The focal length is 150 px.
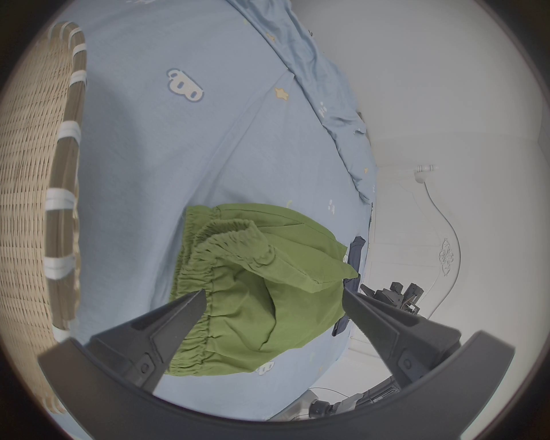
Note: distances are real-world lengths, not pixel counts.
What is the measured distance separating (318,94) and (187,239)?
0.453 metres

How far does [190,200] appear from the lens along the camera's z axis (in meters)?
0.133

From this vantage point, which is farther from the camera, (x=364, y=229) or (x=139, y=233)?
(x=364, y=229)

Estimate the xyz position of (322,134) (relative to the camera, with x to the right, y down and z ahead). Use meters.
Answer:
(0.134, -0.241, 0.370)

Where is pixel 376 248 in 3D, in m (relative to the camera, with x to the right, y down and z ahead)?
(0.707, 0.195, 0.900)

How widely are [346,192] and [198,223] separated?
0.539 metres

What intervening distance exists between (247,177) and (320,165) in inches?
9.27

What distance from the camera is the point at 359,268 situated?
70.5 centimetres

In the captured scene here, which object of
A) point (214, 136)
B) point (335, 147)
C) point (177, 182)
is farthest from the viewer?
point (335, 147)

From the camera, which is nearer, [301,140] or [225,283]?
[225,283]

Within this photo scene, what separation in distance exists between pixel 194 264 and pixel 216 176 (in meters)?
0.095

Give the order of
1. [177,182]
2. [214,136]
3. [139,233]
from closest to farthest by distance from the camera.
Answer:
[139,233], [177,182], [214,136]

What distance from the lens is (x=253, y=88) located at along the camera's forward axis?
18.5cm

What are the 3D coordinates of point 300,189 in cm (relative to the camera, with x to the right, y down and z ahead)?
(5.0, -5.9, 28.0)

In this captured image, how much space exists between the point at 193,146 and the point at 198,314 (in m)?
0.149

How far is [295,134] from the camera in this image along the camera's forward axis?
0.269 m

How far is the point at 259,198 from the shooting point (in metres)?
0.203

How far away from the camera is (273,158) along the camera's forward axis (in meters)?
0.224

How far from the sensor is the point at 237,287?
0.420ft

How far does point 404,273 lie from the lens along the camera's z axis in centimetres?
71.5

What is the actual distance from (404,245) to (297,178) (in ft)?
3.240

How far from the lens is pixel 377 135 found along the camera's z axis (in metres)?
1.238

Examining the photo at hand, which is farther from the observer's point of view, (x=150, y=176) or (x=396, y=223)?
(x=396, y=223)
